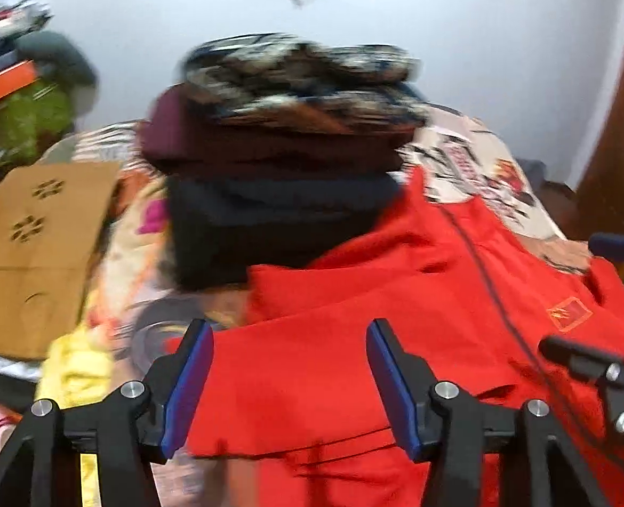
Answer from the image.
Which one is closer up, the flat cardboard sheet seen at <22, 267> or the white wall seen at <476, 33>? flat cardboard sheet
Which is closer to where the photo was taken from, the spot at pixel <117, 118> or the spot at pixel <80, 225>? spot at pixel <80, 225>
Depth to the spot at pixel <208, 401>, please. (in centimetres) 22.3
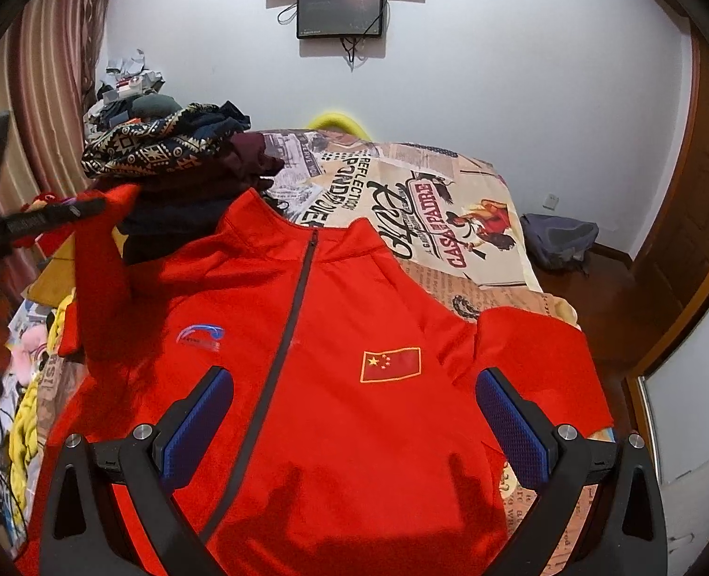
Which one is closer up, the red zip-up jacket seen at <361, 284> or the newspaper-print bedsheet seen at <432, 200>? red zip-up jacket
Which is closer to where the photo was taken from, the spot at pixel <349, 70> or the spot at pixel <471, 151>? spot at pixel <349, 70>
Depth to the spot at pixel <547, 268>, please. (in centimetres) 119.0
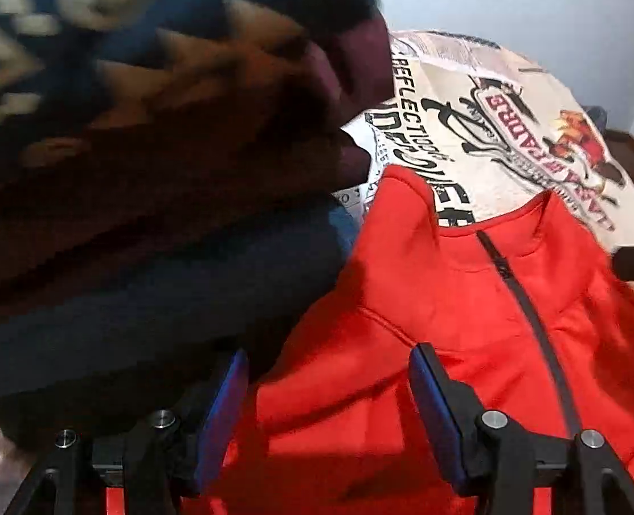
Which one is closer up, the printed bedspread seen at <516, 124> or the spot at pixel <50, 363>? spot at pixel <50, 363>
Which is closer to where the photo was taken from, the spot at pixel <470, 164> or the spot at pixel <346, 179>? spot at pixel <346, 179>
Depth to the spot at pixel <453, 163>, please. (in centimetres) 29.6
